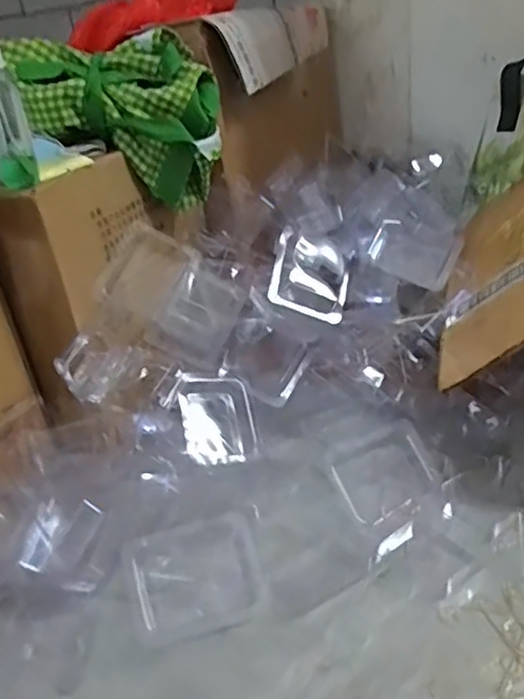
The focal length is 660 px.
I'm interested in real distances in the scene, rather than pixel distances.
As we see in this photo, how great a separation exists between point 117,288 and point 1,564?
0.956ft

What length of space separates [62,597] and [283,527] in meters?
0.180

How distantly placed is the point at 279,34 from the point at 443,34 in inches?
10.08

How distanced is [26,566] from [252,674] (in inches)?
7.90

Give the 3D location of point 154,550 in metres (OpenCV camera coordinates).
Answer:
(-0.084, 0.158, 0.506)

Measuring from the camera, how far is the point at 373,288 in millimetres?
671

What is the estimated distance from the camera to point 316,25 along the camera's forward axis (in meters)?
0.927

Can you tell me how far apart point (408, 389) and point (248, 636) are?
32.3 cm

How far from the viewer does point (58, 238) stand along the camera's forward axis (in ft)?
1.953

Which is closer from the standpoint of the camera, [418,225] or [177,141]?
[177,141]

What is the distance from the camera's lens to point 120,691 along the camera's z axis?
0.430m

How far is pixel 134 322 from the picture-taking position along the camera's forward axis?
705 millimetres

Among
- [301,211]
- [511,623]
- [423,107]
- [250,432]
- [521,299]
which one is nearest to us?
[511,623]

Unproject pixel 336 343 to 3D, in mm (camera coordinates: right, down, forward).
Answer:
(77, -6, 676)

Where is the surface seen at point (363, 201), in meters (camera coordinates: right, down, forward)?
(0.110, -0.160, 0.724)

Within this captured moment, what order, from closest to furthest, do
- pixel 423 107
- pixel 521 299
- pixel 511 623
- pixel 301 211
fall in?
pixel 511 623 < pixel 521 299 < pixel 301 211 < pixel 423 107

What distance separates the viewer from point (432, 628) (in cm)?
44.2

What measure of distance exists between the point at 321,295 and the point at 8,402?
0.315 metres

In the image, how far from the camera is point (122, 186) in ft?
2.207

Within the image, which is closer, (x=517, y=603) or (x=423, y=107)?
(x=517, y=603)

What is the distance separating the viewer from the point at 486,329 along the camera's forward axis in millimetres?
591

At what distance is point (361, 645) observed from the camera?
438 mm

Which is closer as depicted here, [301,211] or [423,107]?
[301,211]
